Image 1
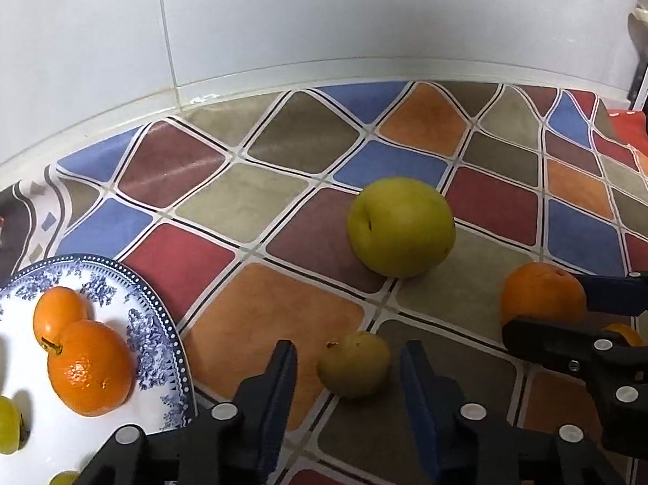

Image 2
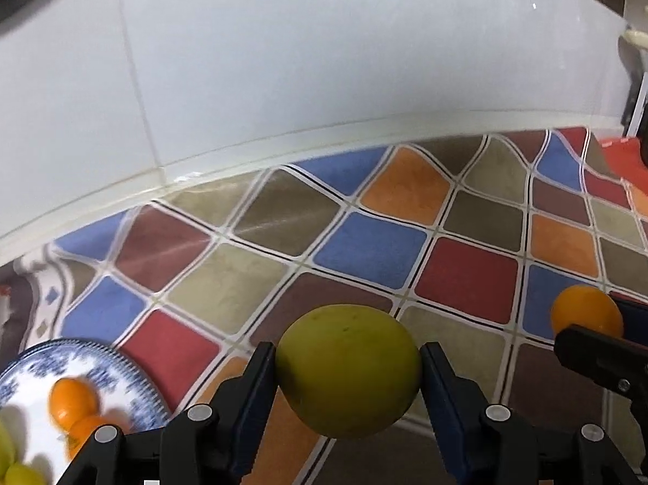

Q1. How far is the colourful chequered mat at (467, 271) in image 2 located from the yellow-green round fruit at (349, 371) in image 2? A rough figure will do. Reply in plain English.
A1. Going straight from the colourful chequered mat at (467, 271) in image 2 to the yellow-green round fruit at (349, 371) in image 2 covers 161 mm.

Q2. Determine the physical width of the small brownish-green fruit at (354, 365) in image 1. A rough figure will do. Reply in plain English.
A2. A grasp on the small brownish-green fruit at (354, 365) in image 1 requires a jaw opening of about 26 mm.

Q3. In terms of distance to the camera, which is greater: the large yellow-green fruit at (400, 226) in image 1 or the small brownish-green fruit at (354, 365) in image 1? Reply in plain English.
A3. Between the small brownish-green fruit at (354, 365) in image 1 and the large yellow-green fruit at (400, 226) in image 1, the one that lies farther from the camera is the large yellow-green fruit.

